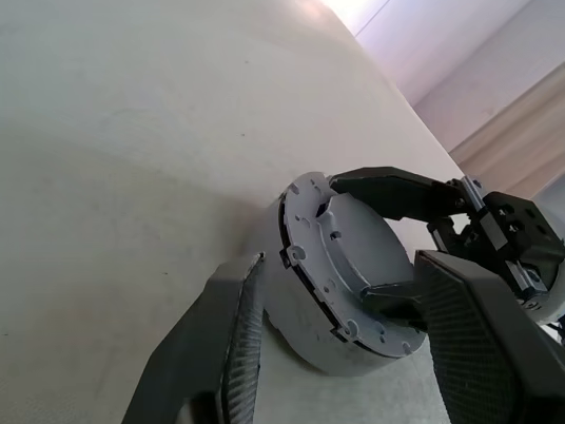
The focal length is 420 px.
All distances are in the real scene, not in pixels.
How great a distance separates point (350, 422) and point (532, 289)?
10.1cm

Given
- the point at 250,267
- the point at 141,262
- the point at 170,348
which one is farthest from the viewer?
the point at 141,262

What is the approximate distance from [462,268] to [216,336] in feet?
0.17

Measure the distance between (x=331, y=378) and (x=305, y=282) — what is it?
2.33 inches

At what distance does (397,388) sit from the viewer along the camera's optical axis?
216mm

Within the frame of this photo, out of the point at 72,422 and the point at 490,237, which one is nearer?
the point at 72,422

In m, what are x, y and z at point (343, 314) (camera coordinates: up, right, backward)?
(-0.041, 0.024, -0.163)

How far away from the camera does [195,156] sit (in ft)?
0.73

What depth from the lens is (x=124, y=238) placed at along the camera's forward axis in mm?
166

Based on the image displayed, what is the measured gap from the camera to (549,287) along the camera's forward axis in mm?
190

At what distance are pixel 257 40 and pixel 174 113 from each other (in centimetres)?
16.8

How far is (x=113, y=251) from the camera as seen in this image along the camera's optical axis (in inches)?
6.27

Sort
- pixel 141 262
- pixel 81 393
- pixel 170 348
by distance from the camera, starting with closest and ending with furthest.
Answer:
pixel 170 348 < pixel 81 393 < pixel 141 262

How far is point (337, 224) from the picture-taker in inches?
7.49

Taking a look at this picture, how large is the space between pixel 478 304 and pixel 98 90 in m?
0.20

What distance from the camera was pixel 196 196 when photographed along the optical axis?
0.20 meters

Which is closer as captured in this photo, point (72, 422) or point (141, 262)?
point (72, 422)

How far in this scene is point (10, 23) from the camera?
7.52 inches

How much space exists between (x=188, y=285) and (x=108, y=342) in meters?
0.04

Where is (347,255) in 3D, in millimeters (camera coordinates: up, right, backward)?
(-19, 28, -180)

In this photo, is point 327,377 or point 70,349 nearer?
point 70,349

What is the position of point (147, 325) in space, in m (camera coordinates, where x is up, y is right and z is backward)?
(-0.042, -0.050, -0.151)

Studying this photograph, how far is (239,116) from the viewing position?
10.85 inches
